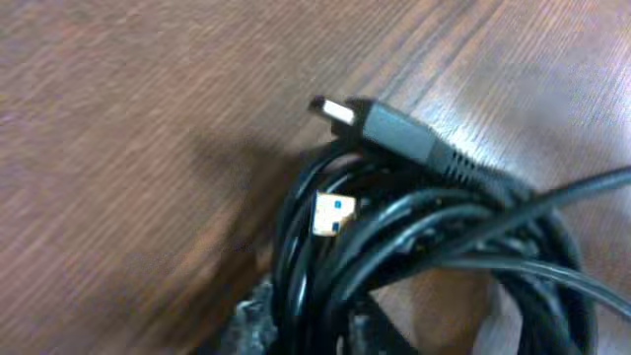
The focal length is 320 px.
please estimate depth for the spot at pixel <332, 214>
Answer in a sentence. -> From the viewpoint of this photo, the spot at pixel <332, 214> is 3.6 inches away.
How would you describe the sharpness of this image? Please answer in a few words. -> Blurry and low in detail
The point at <89, 123> — depth? Answer in a sentence. -> The distance from the camera to the point at <89, 123> comes out to 4.1 inches.
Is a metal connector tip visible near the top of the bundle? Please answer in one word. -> Yes
Can you tell me whether the spot at pixel <394, 130> or the point at <245, 165> is closer to the camera? Answer in a sentence. -> Looking at the spot at pixel <394, 130> and the point at <245, 165>, what sits nearer the lens is the spot at pixel <394, 130>.
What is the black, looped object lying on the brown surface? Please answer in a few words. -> A coiled cable
